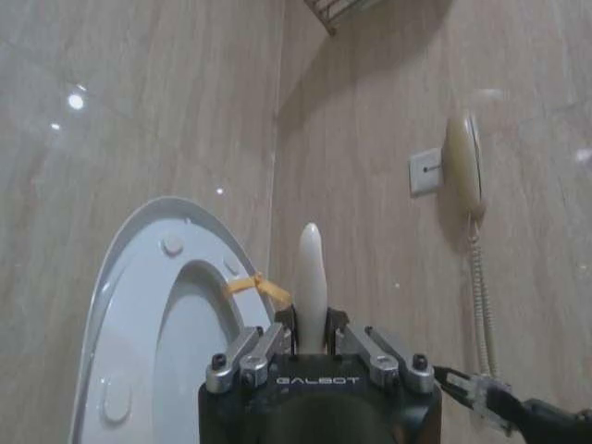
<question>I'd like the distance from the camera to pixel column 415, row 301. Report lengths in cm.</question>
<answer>76.3 centimeters.</answer>
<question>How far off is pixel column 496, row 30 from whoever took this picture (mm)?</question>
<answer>792 millimeters.</answer>
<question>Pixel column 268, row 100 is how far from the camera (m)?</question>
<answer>1.243 meters.</answer>
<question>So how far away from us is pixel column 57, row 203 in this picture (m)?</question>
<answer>0.608 meters.</answer>
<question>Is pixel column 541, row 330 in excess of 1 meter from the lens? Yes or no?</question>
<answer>No.</answer>
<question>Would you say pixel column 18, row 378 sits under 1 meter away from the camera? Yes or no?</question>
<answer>Yes.</answer>
